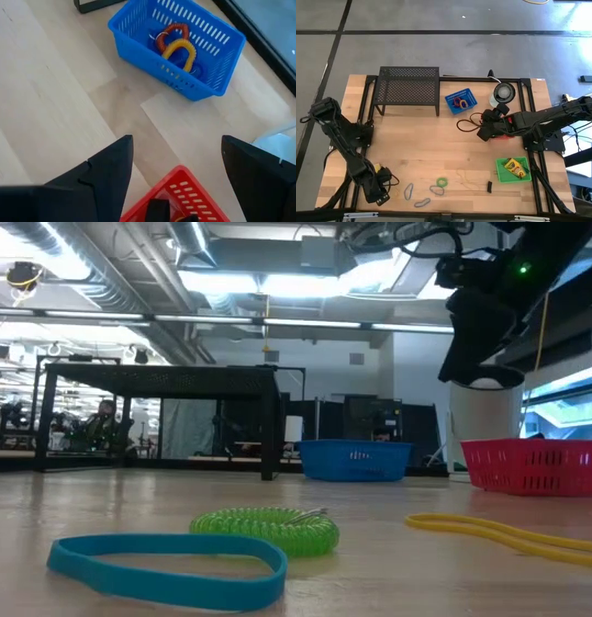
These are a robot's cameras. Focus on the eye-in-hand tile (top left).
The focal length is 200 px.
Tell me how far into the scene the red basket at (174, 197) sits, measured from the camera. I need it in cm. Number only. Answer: 22.3
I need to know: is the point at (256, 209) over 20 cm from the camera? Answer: no
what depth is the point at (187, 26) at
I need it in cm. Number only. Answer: 28.3
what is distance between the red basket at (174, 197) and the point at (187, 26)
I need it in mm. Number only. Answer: 228
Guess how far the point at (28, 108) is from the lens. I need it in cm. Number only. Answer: 23.0
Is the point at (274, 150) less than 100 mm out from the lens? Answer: no
